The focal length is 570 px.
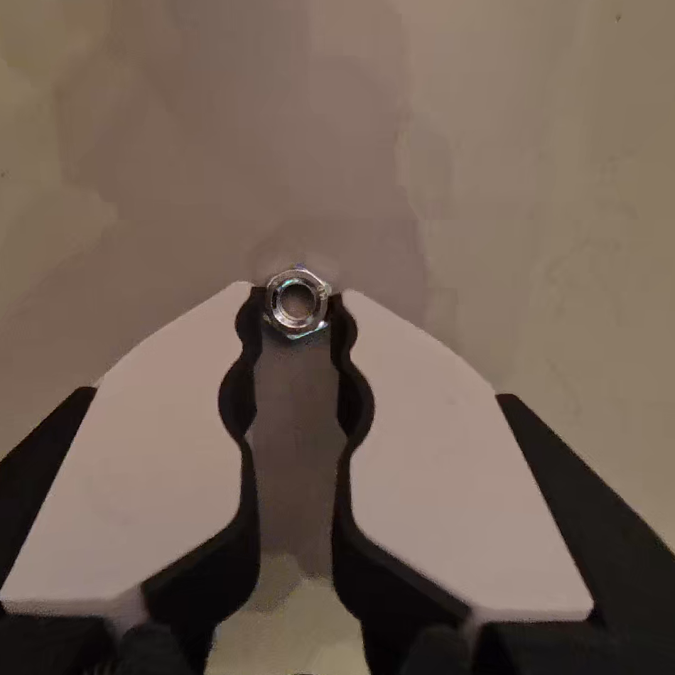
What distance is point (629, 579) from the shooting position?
70 mm

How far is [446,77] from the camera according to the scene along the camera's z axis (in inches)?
5.51

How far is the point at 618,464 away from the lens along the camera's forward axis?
0.15 metres

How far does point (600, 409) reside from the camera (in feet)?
0.50

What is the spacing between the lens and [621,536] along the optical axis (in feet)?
0.25

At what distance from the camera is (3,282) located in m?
0.15

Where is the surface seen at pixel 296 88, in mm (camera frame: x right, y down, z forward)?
(-11, -62, 141)

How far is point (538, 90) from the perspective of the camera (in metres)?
0.14

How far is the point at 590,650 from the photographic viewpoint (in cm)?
6.3

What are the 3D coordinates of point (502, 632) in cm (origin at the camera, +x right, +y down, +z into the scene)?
(1.8, 3.2, 6.5)

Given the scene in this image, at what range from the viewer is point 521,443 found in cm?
8.8
